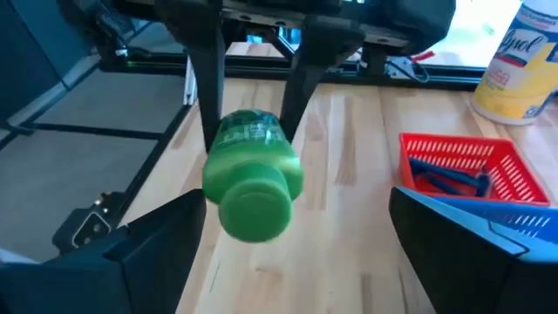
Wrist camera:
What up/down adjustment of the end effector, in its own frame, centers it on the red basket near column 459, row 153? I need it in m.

0.085m down

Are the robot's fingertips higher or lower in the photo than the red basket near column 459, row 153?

Lower

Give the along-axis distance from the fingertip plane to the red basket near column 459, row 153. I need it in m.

~0.294m

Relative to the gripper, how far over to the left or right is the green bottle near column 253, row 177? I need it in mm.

18mm left

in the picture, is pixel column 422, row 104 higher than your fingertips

Yes

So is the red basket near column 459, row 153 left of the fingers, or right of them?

Right

